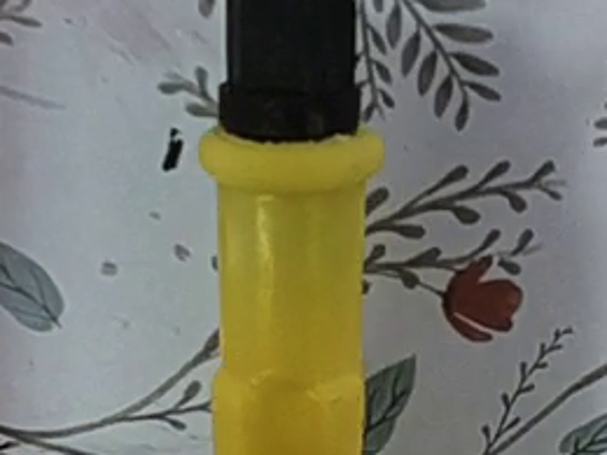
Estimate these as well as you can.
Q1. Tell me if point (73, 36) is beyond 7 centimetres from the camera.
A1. yes

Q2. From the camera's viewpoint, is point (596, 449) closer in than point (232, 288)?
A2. no

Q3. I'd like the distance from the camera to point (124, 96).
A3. 11 centimetres

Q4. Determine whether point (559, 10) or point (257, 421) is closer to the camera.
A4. point (257, 421)

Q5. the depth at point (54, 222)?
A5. 12 centimetres

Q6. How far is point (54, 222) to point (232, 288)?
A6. 5 centimetres

